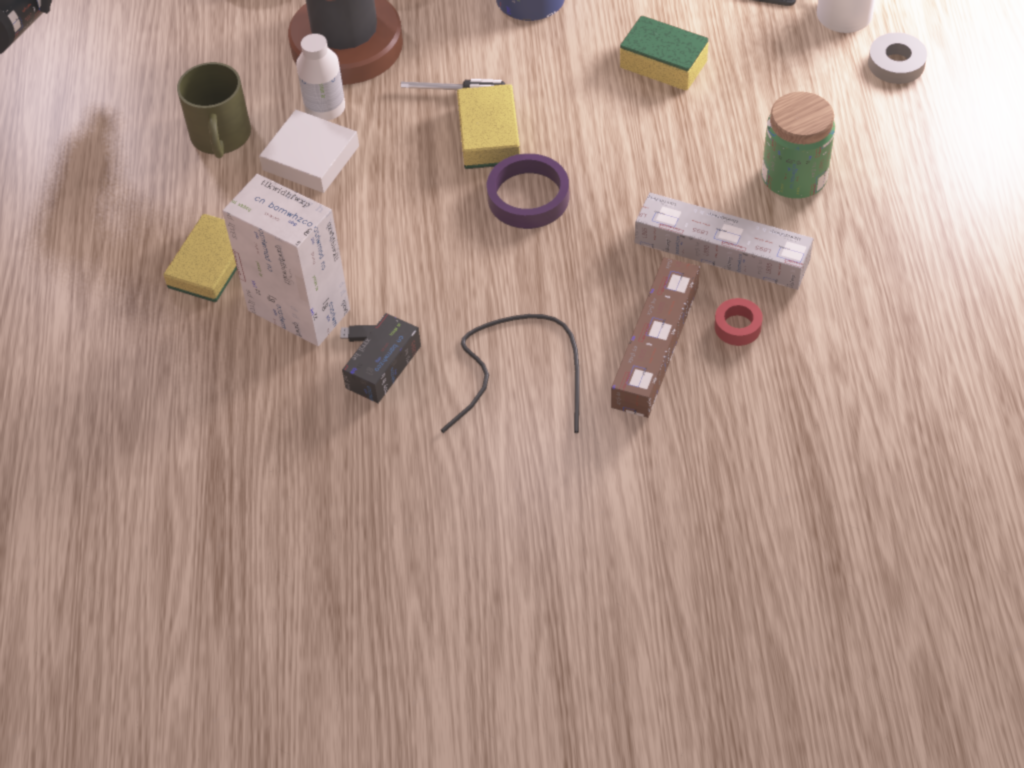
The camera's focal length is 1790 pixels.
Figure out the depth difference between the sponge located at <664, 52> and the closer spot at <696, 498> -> Around 0.32 meters deeper.
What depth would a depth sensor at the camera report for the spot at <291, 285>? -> That's 1.91 meters.
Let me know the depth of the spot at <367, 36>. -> Looks like 2.20 meters.
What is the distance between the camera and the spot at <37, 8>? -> Depth: 2.10 meters.
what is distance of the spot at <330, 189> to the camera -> It's about 2.11 meters away.
